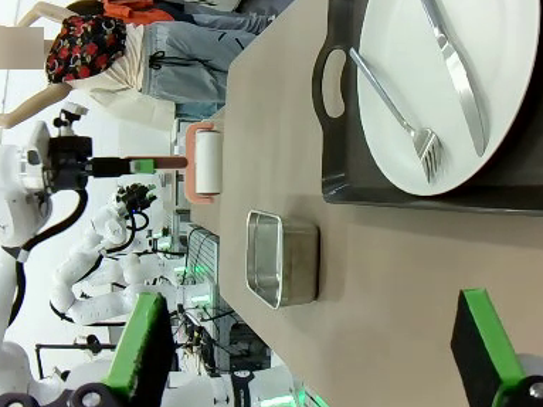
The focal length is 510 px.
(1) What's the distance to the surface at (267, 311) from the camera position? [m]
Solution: ~0.897 m
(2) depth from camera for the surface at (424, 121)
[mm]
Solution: ~427 mm
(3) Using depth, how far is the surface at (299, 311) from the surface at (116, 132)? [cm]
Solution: ~379.6 cm
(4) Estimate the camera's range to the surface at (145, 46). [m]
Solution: ~1.829 m
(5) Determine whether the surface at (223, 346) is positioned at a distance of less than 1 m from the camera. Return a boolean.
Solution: false
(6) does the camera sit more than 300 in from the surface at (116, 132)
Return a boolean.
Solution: false
